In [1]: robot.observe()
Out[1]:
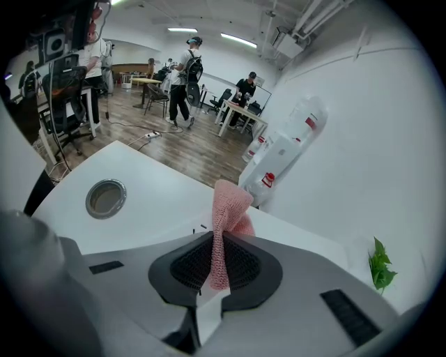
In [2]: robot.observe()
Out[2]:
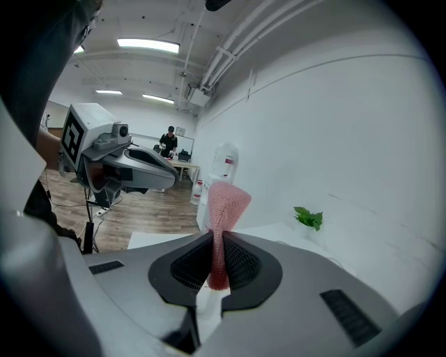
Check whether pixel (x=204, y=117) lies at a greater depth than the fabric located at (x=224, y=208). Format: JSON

{"estimate": true}

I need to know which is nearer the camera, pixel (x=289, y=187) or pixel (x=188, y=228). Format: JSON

{"estimate": "pixel (x=289, y=187)"}

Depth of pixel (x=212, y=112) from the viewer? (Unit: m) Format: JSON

{"estimate_m": 2.81}

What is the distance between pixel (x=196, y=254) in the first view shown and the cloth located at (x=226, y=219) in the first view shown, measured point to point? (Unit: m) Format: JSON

{"estimate_m": 0.05}

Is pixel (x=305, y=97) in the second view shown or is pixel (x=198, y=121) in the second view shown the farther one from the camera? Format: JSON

{"estimate": "pixel (x=198, y=121) in the second view shown"}

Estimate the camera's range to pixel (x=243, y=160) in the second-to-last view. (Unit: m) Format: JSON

{"estimate_m": 2.06}

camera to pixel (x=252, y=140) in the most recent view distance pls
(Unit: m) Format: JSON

{"estimate_m": 1.20}

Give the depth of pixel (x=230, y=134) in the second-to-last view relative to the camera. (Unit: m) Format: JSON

{"estimate_m": 2.77}

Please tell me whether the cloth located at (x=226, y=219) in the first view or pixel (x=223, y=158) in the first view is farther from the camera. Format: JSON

{"estimate": "pixel (x=223, y=158) in the first view"}

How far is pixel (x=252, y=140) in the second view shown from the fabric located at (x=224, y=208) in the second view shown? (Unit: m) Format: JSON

{"estimate_m": 1.24}

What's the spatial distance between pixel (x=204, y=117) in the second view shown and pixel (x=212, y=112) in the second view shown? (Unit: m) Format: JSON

{"estimate_m": 0.92}

